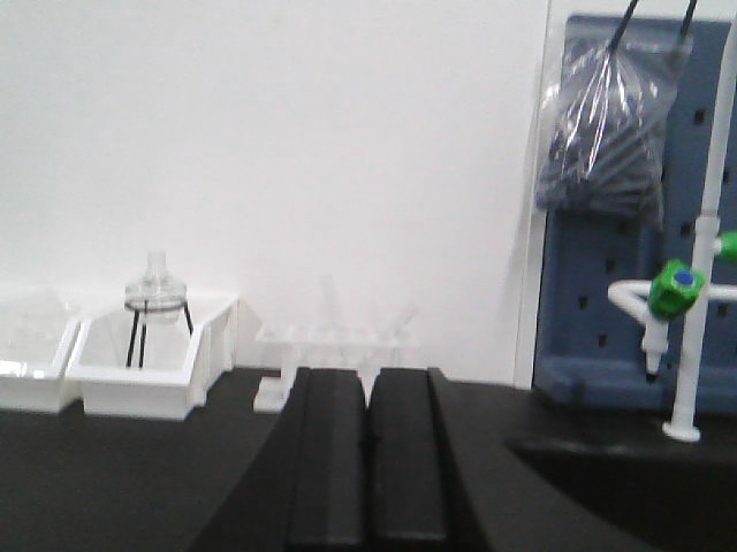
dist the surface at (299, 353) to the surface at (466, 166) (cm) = 37.6
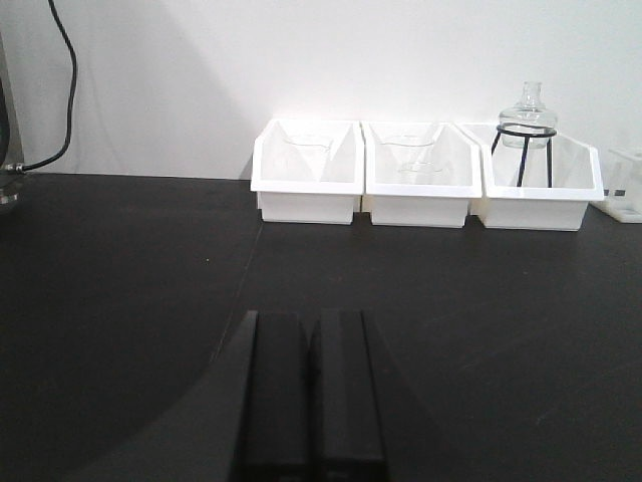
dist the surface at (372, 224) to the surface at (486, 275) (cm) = 18.2
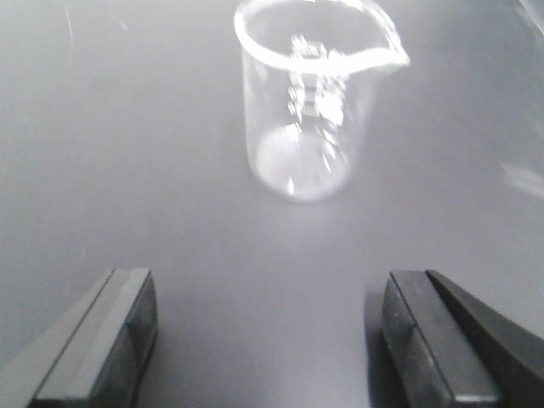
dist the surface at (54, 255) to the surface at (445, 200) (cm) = 13.1
